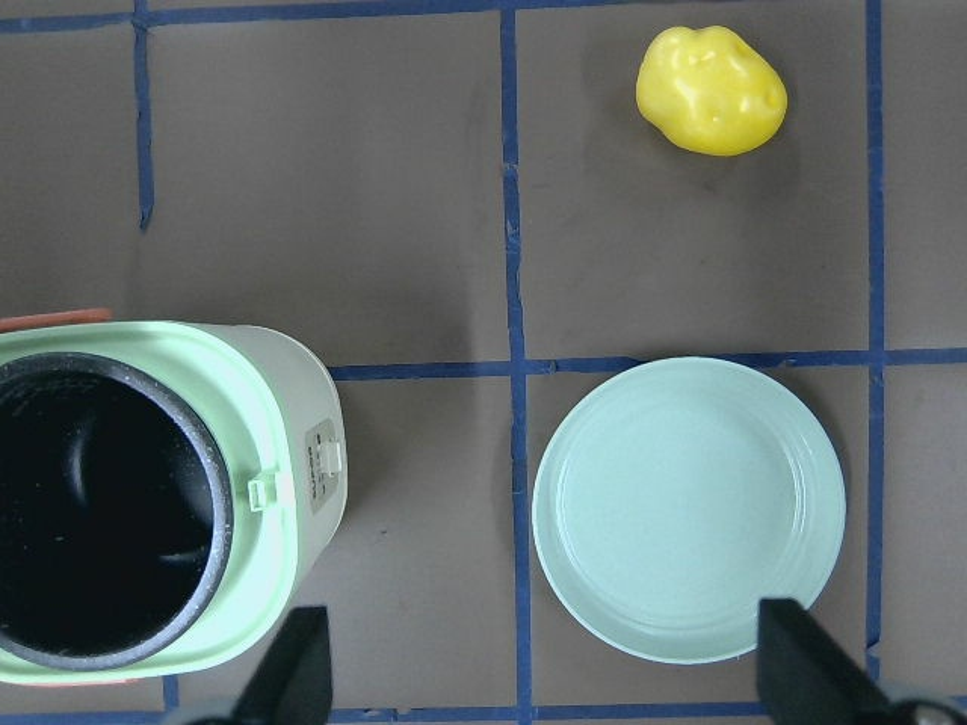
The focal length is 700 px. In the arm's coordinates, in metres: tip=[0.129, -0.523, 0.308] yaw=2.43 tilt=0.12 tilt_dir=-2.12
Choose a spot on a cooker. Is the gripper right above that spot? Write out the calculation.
Cooker: pixel (289, 455)
Going straight down, the gripper lands at: (515, 449)
Gap right in the image ≈ -0.104 m
Gap up in the image ≈ 0.020 m
Image right, in the arm's axes = (cos(yaw), sin(yaw)) = (cos(2.43), sin(2.43)) = (-0.757, 0.653)
Image up, in the arm's axes = (-sin(yaw), cos(yaw)) = (-0.653, -0.757)
Move = gap right · image right + gap up · image up = -0.104 · (-0.757, 0.653) + 0.020 · (-0.653, -0.757) = (0.066, -0.083) m
New position = tip + move = (0.129, -0.523) + (0.066, -0.083) = (0.195, -0.606) m
Distance to move = √(0.066² + (-0.083)²) = 0.106 m
Lined up (within 0.02 m)? 0.106 ≥ 0.02, so no
